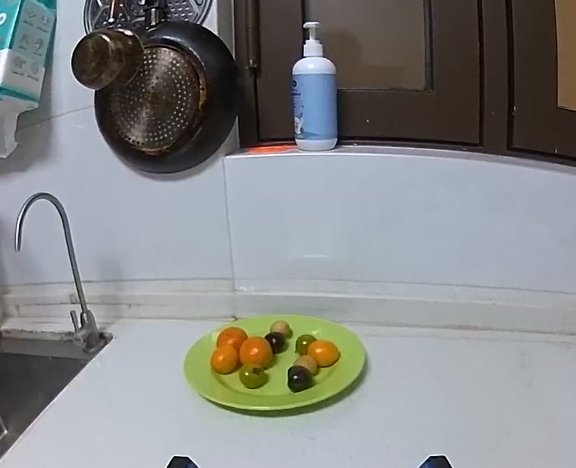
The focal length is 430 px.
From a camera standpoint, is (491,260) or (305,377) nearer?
(305,377)

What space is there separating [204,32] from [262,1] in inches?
4.84

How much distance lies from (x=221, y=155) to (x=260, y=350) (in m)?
0.277

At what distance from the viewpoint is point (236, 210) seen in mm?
616

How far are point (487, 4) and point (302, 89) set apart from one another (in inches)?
12.22

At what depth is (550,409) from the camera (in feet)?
1.271

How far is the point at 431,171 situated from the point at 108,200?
0.478 metres

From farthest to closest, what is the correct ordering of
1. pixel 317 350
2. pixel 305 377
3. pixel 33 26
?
pixel 33 26 → pixel 317 350 → pixel 305 377

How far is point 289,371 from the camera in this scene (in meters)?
0.451

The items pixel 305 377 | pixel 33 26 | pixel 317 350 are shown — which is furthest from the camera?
pixel 33 26

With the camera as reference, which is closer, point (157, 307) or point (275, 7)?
point (275, 7)

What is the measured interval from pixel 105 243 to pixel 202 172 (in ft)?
0.688

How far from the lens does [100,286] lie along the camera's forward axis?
68.8cm

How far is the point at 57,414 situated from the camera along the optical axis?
42.3 cm

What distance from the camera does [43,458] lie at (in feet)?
1.150

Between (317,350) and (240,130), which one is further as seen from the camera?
(240,130)

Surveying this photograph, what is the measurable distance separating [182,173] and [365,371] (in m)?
0.374

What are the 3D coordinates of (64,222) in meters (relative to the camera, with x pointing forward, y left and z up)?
(0.560, 0.314, 0.032)

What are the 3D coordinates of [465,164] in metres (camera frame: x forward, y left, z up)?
(0.542, -0.231, 0.102)

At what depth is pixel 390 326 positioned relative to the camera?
596mm

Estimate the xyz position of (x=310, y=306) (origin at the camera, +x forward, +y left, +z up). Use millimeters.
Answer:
(620, -32, -105)

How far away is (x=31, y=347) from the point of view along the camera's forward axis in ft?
2.058

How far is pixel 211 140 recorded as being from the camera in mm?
574
